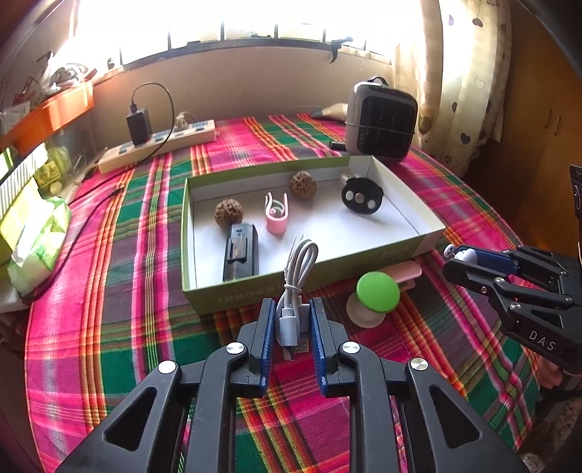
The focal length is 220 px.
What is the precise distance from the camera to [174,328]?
0.487 ft

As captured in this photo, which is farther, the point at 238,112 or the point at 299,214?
the point at 238,112

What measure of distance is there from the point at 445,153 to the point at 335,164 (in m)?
0.826

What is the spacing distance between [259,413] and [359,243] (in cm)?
17.4

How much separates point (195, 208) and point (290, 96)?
49.2 cm

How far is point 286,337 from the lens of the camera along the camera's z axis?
0.101 meters

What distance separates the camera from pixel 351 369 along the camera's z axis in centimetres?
7.1

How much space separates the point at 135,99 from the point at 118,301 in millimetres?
539

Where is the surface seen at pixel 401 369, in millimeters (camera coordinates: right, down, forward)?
(41, 46, 68)

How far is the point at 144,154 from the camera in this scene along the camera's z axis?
333 millimetres

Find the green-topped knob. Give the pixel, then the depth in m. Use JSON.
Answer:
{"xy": [377, 292], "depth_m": 0.147}

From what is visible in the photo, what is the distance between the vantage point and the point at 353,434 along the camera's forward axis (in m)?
0.046

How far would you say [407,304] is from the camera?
0.174 m

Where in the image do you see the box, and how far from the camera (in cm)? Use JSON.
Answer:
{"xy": [400, 251], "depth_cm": 18.3}

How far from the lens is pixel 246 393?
2.56 inches

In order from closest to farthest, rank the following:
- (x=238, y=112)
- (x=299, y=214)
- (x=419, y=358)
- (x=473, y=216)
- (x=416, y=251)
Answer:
(x=419, y=358) → (x=416, y=251) → (x=299, y=214) → (x=473, y=216) → (x=238, y=112)

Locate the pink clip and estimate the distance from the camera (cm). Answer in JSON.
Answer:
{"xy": [406, 274], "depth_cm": 16.7}

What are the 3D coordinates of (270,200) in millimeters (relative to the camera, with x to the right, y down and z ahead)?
(-21, -48, 222)

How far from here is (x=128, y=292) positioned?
16.3 cm

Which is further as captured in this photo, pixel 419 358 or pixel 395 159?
pixel 395 159
